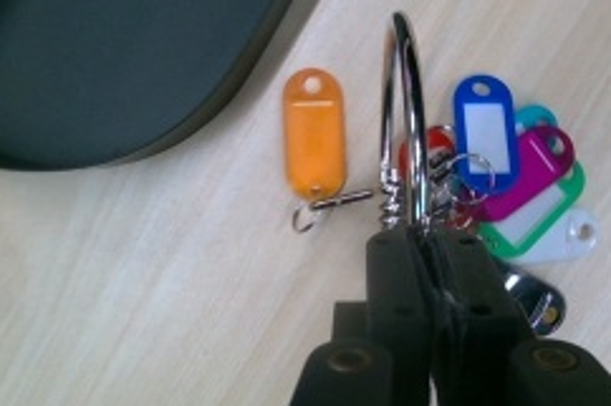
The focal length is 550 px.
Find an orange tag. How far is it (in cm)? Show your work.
Position in the image: (316, 132)
Edge pixels: (311, 68), (317, 199)
Span in the image = sqrt((317 - 311)**2 + (199 - 68)**2) = 131 px
Real span ~ 4.8 cm
Depth = focal length * real span / span in the image = 550 * 4.8 / 131 = 20.2 cm
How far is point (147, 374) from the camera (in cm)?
21.3
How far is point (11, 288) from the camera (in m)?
0.204
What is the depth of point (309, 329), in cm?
21.5
